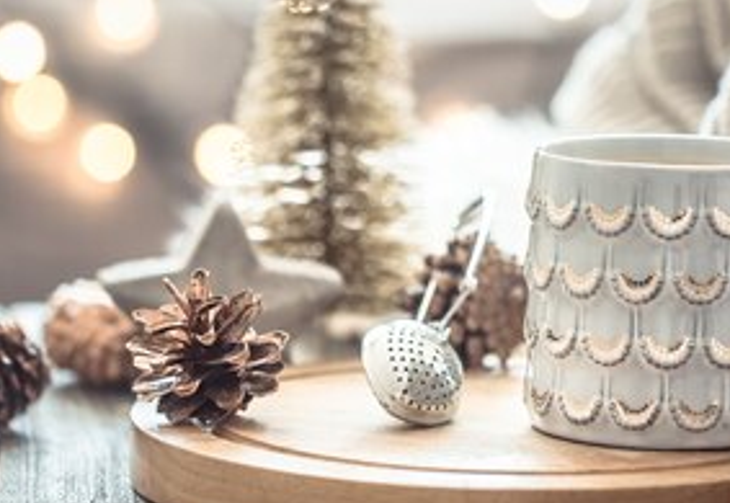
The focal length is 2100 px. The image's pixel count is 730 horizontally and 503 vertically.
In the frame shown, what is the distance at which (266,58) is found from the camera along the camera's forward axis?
1.13 metres

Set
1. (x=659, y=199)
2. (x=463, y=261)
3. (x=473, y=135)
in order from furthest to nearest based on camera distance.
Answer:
(x=473, y=135), (x=463, y=261), (x=659, y=199)

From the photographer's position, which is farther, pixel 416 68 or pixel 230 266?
pixel 416 68

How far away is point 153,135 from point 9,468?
2.74 ft

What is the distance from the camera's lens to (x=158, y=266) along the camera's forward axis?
1019mm

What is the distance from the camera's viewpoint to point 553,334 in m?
0.84

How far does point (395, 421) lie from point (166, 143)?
885mm

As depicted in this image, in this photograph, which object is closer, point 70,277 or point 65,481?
point 65,481

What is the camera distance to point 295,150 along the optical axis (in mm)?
1123

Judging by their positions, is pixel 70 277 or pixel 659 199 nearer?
pixel 659 199

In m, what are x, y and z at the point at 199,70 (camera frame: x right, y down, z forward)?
(-0.14, -0.15, 1.72)

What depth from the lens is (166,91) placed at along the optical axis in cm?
172

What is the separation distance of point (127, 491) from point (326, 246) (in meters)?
0.28

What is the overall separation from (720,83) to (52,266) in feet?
2.73

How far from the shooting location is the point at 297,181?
1127mm

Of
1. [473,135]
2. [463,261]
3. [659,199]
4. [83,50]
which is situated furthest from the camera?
[83,50]

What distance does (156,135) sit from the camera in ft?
5.68

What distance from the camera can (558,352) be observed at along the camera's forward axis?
0.84 m

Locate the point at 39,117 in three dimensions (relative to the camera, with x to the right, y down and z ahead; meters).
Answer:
(-0.27, -0.11, 1.73)

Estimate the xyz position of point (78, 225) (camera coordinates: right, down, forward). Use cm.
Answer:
(-24, -2, 175)

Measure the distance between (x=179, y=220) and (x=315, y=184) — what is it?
0.64 metres

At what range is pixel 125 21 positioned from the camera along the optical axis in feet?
5.59

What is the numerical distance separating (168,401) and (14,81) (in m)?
0.90
